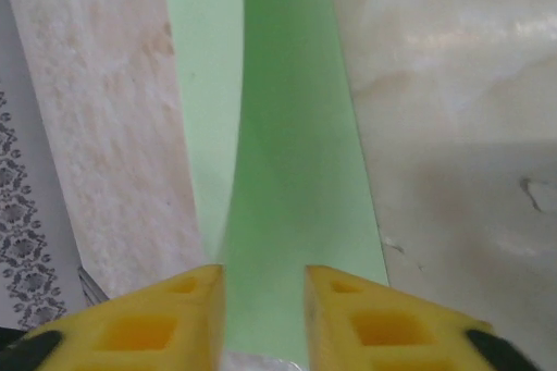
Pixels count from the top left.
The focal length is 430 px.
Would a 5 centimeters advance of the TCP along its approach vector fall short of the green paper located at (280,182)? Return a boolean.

True

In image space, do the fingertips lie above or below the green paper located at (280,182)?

Below

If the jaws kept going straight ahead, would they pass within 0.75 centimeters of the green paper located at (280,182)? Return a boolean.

False

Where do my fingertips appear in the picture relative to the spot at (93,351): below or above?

Above

